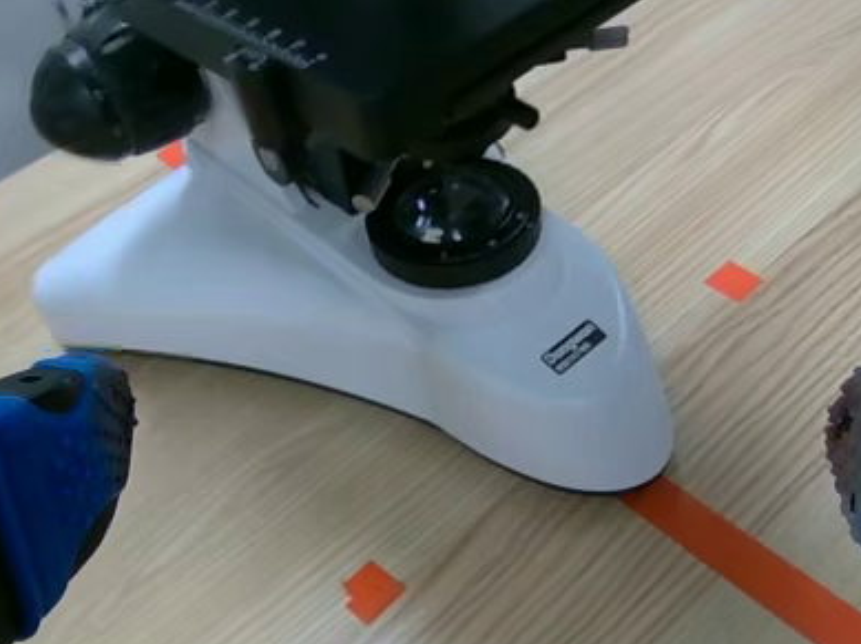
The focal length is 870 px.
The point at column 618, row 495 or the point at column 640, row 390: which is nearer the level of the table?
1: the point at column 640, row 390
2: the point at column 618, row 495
2
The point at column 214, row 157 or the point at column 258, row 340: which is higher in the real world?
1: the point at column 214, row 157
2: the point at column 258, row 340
1
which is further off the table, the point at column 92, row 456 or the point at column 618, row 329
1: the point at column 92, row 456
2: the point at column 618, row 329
1
